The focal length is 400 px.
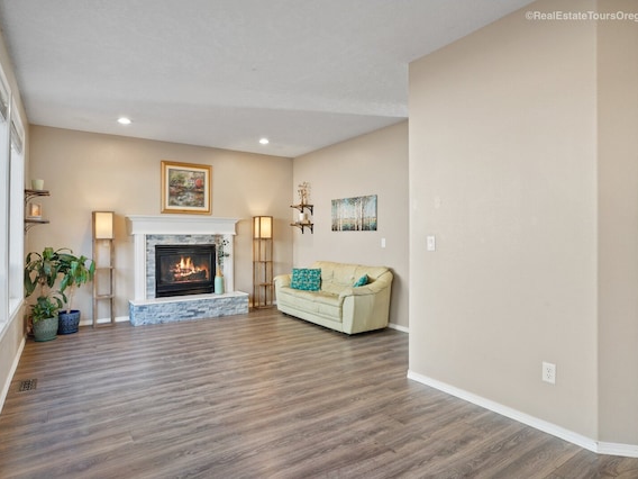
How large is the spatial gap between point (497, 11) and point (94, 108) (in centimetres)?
421

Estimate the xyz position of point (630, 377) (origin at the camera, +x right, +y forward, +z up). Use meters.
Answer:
(1.79, 2.35, -0.79)

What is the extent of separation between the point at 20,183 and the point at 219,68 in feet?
8.20

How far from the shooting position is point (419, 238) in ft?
11.3

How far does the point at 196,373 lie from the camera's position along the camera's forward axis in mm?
3566

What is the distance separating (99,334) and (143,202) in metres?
2.06

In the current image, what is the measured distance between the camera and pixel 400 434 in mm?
2523

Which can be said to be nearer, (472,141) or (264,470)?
(264,470)

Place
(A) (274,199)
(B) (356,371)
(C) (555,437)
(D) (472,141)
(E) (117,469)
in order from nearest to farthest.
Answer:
(E) (117,469)
(C) (555,437)
(D) (472,141)
(B) (356,371)
(A) (274,199)

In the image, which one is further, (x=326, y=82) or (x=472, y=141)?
(x=326, y=82)

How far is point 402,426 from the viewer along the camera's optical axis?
2.63m

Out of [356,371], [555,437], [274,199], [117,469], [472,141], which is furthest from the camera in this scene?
[274,199]

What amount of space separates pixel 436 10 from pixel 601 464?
9.54 ft

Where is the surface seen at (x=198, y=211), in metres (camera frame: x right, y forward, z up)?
(-2.01, 6.49, 0.46)

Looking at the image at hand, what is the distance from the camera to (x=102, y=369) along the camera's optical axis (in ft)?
12.0

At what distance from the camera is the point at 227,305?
6.23 meters

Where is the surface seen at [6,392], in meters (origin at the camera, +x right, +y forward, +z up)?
(-2.45, 3.01, -1.20)

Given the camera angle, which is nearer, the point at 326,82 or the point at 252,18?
the point at 252,18

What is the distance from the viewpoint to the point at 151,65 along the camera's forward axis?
3.42m

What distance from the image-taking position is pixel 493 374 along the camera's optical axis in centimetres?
289

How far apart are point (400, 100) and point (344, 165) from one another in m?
1.98

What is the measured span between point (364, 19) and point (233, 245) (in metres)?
4.64

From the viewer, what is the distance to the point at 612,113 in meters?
2.36
